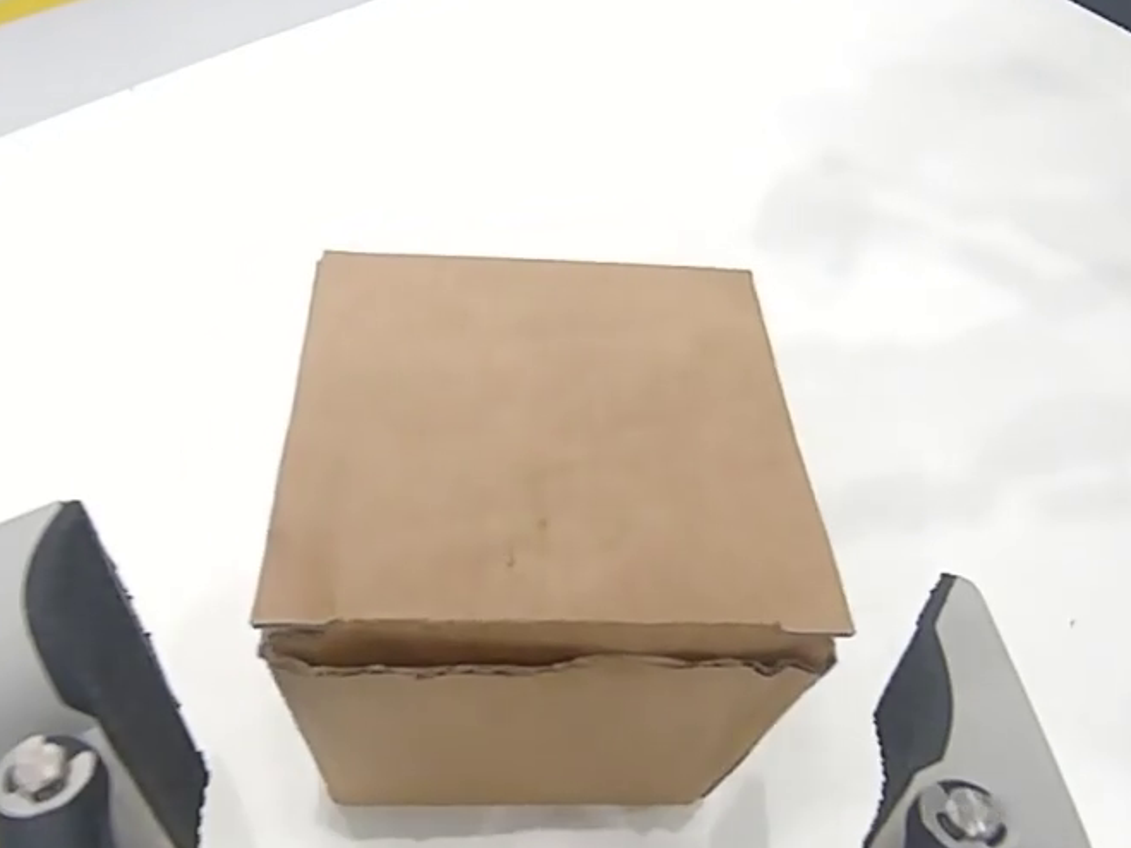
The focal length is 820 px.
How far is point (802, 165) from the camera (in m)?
0.310
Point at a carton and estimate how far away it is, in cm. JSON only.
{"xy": [551, 567], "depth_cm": 11.7}
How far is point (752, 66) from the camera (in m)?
0.344
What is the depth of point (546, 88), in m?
0.326
